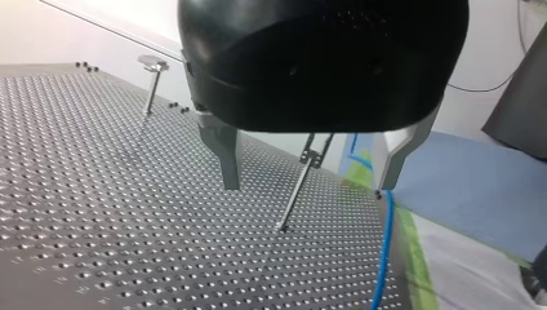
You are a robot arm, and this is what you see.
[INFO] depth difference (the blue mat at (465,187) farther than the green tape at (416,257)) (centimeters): 49
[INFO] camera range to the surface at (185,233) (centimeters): 46
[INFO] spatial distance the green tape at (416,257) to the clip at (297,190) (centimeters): 26
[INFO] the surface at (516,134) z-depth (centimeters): 133
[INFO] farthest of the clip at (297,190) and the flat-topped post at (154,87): flat-topped post
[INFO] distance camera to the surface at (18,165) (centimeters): 45
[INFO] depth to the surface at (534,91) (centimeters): 131
